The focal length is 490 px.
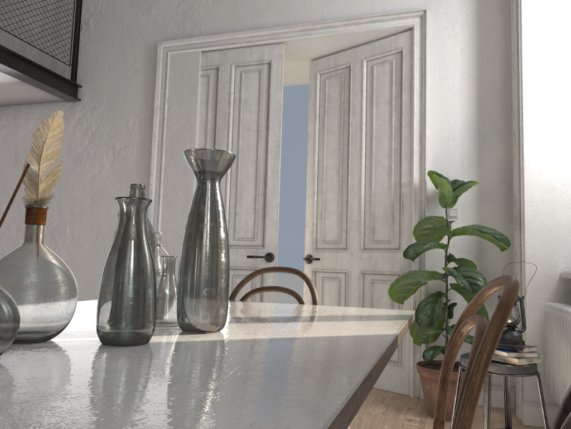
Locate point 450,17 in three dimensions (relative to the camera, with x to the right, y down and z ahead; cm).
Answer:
(127, -154, 380)

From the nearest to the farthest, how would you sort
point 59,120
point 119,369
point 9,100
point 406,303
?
point 119,369, point 59,120, point 406,303, point 9,100

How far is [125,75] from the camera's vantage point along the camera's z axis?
467cm

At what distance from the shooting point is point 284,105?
43.8 meters

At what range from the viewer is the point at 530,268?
3.13 m

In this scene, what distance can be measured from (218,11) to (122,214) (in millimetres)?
4024

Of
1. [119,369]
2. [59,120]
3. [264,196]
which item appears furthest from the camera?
[264,196]

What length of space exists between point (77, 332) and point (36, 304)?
0.65 feet

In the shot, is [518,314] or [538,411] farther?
[538,411]

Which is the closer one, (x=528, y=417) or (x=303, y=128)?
(x=528, y=417)

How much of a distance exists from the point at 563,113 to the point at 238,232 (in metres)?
2.54

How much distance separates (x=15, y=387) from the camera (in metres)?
0.55

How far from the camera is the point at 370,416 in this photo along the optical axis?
309 cm

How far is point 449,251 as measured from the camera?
3.63 metres

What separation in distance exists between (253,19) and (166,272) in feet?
12.1

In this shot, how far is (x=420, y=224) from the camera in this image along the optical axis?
3544 mm

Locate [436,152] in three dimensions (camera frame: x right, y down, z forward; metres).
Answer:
(1.14, -0.50, 3.73)

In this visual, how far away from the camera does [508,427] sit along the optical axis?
2468mm

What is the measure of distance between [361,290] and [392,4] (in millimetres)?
2293

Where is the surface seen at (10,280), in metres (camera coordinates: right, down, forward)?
(-0.45, 0.10, 0.80)

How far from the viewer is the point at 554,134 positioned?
3160mm

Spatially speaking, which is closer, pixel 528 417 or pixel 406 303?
pixel 528 417

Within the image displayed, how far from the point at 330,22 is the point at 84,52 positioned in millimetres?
2476
